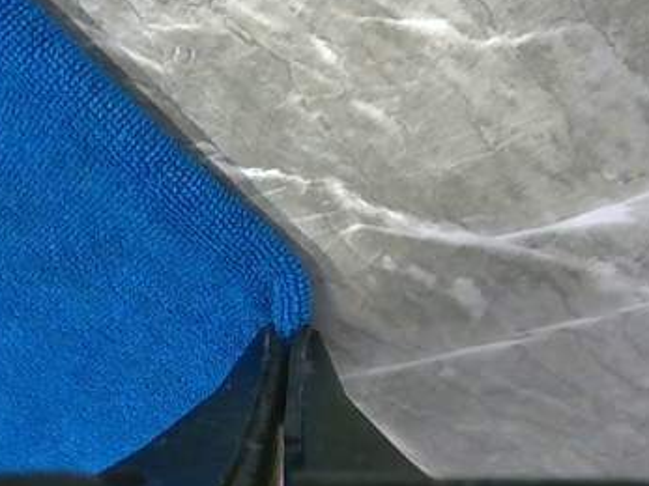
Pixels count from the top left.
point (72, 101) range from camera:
13.4cm
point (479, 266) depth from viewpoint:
13.3cm
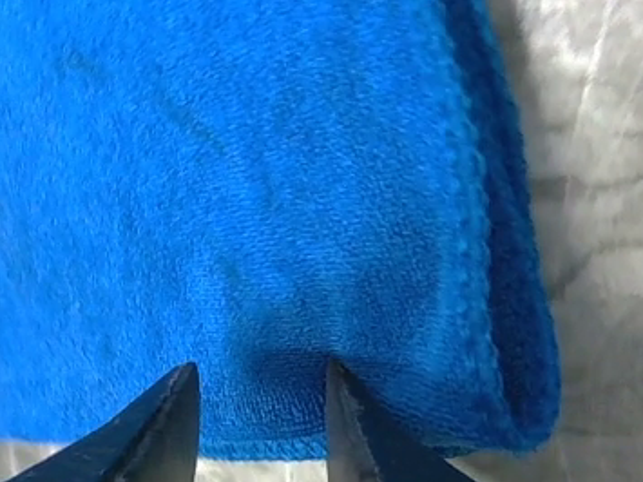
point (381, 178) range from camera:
12.4cm
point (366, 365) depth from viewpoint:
13.7cm
